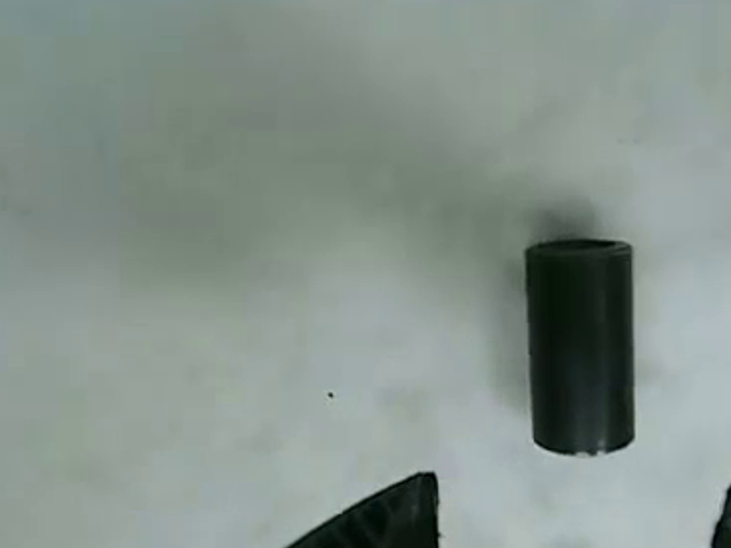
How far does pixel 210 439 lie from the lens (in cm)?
16.2

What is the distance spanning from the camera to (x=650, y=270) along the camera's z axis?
6.16 inches

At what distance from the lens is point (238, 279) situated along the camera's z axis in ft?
0.515

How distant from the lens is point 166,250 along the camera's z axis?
0.156 meters

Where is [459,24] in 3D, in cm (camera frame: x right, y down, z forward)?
(1.5, -4.0, 15.0)

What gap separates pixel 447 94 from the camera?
0.151 metres

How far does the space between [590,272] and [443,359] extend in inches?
1.28

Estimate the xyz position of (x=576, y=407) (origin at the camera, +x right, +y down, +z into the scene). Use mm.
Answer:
(35, 22, 144)

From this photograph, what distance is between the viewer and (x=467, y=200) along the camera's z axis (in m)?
0.154

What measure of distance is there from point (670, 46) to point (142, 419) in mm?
111

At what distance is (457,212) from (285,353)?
0.127 feet

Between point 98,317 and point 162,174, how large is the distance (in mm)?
27

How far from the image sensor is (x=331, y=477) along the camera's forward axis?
0.163 meters

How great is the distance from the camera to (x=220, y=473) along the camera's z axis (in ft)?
0.535

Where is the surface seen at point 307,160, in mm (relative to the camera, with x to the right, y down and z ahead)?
(-9, -19, 153)

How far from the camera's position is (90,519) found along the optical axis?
6.48 inches

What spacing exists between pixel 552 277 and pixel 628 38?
4.3 centimetres
